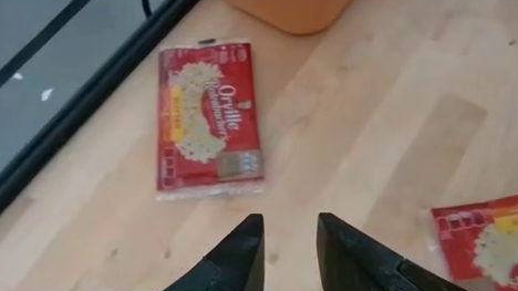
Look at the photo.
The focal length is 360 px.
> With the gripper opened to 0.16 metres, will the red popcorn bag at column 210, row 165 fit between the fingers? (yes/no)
yes
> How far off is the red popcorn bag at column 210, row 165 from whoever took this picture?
approximately 0.347 metres
